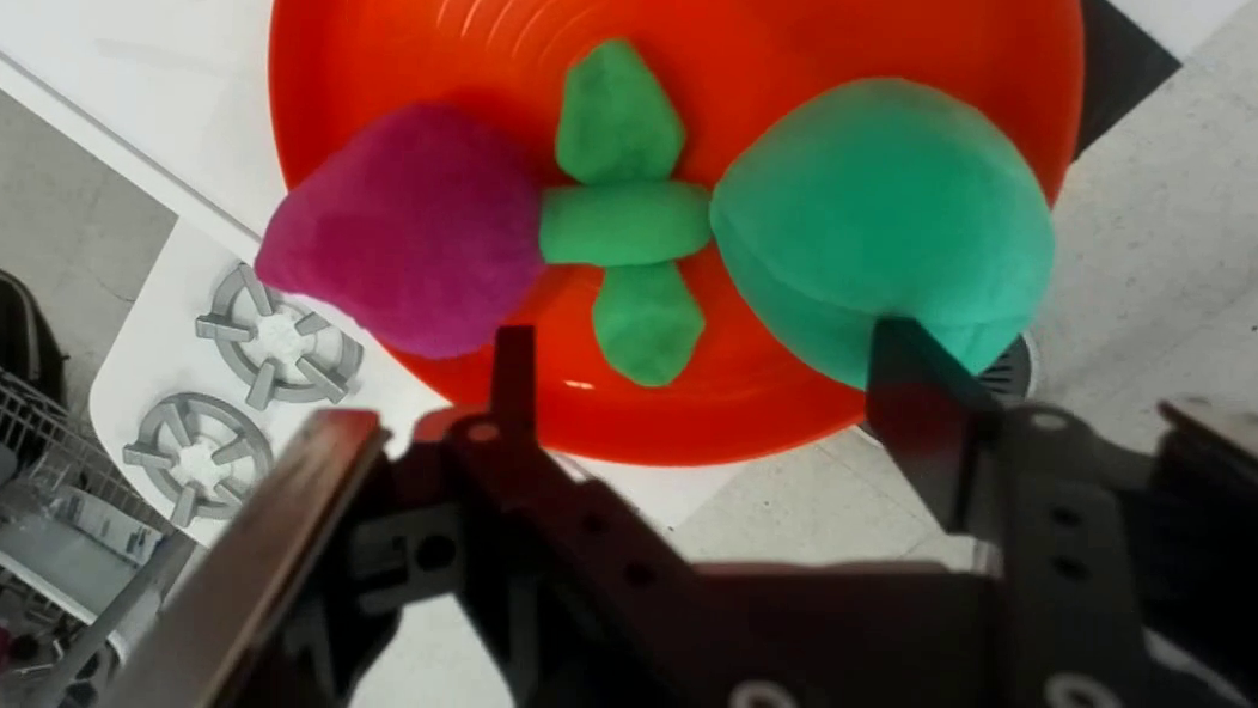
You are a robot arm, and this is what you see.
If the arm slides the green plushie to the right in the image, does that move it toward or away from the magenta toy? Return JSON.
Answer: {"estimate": "away from"}
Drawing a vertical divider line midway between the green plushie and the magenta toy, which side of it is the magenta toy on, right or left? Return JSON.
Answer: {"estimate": "left"}
